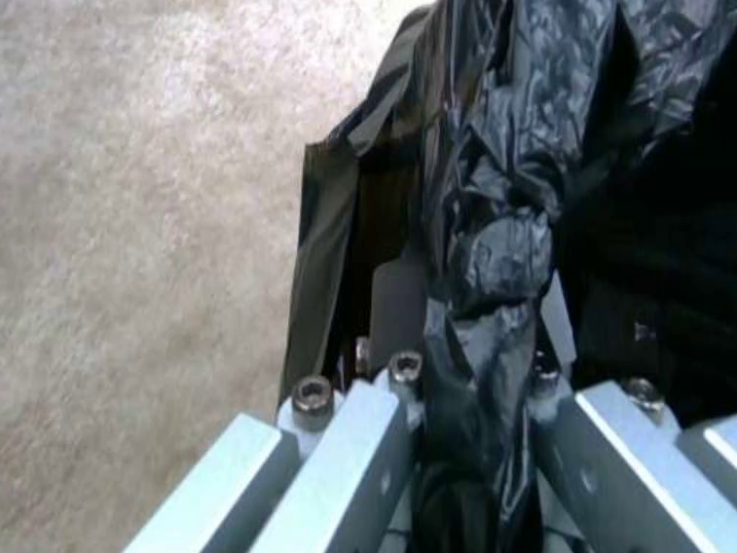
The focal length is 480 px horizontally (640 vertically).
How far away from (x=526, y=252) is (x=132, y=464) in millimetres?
360

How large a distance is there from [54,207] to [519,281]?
45.3 cm

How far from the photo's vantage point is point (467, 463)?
0.301ft

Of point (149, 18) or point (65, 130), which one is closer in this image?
point (65, 130)

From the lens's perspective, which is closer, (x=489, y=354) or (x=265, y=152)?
(x=489, y=354)

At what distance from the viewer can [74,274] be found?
1.343 ft

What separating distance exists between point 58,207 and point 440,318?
43.8 cm

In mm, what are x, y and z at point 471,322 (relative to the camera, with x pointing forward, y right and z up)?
(93, 20, -7)

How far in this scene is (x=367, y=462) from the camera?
8.0cm

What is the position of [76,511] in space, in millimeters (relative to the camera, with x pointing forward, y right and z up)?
(348, -204, -123)

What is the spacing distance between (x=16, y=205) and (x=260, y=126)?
0.220 m

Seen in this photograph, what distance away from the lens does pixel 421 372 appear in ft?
0.341

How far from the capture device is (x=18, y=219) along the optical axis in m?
0.415

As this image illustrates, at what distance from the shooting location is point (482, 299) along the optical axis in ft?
0.301

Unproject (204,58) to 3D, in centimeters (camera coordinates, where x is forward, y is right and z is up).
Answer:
(52.8, -18.0, 18.1)

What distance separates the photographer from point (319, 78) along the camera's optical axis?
0.558m

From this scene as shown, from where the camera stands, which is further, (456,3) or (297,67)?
(297,67)

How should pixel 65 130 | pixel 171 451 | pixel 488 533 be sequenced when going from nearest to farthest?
pixel 488 533
pixel 171 451
pixel 65 130

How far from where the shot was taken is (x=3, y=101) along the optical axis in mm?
453

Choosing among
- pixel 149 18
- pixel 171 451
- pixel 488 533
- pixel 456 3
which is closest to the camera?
pixel 488 533

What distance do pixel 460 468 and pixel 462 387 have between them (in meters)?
0.012

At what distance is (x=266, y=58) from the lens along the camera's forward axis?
55.0cm

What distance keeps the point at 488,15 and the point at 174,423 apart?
35.6cm
